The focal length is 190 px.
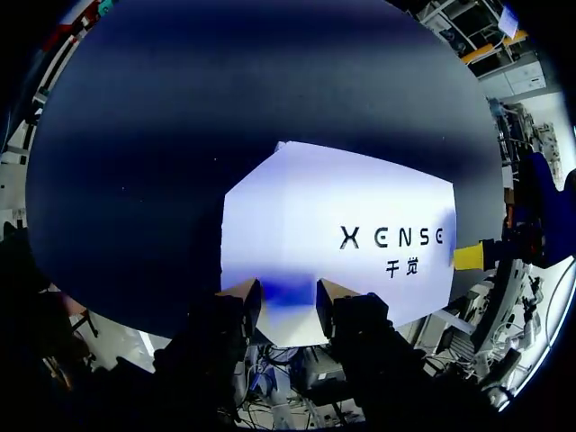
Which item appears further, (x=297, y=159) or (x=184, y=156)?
(x=184, y=156)

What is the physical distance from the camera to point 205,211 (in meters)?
0.15

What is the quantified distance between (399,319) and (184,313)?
0.654 feet

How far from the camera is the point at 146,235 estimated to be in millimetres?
136

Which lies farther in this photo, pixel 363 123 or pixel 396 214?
pixel 363 123

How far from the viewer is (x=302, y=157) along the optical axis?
119 mm

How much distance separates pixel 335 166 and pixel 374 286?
92 mm

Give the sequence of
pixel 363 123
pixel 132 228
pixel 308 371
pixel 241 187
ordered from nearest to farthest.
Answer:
pixel 241 187, pixel 132 228, pixel 363 123, pixel 308 371

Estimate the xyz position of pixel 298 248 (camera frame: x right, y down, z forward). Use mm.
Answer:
(5, 23, 114)

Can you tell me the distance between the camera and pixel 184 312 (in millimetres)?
145

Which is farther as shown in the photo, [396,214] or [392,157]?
[392,157]

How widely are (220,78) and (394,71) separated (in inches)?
9.12

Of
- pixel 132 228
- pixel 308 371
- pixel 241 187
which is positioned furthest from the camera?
pixel 308 371

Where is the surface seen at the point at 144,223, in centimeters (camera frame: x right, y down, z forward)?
(-13.1, 1.1, 13.5)

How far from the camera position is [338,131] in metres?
0.17

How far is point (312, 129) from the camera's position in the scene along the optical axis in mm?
163

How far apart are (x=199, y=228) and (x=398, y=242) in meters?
0.16

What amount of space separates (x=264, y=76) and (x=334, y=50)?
0.335 ft

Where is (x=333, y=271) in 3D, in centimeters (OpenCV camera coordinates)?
(2.9, 3.9, 11.8)

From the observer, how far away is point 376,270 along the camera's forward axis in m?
0.12

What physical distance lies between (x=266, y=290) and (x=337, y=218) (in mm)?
65

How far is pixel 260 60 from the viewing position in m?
0.15

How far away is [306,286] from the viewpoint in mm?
115
